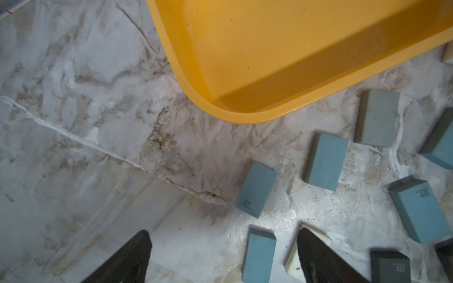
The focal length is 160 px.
(1) Which direction and how far sideways to align the fingertips with the blue eraser near x=262, y=176?
Solution: Should be 3.5 cm to the right.
(2) Which direction and how far sideways to align the fingertips with the grey-blue eraser near x=378, y=111?
Solution: Should be 13.0 cm to the right.
(3) Which direction and how far sideways to align the fingertips with the blue-grey eraser near x=331, y=146?
Solution: Should be 9.3 cm to the right.
(4) To line the tool tip up with the blue-grey eraser near x=331, y=146, do you move up or down in the image?
Solution: Up in the wrist-cam view.
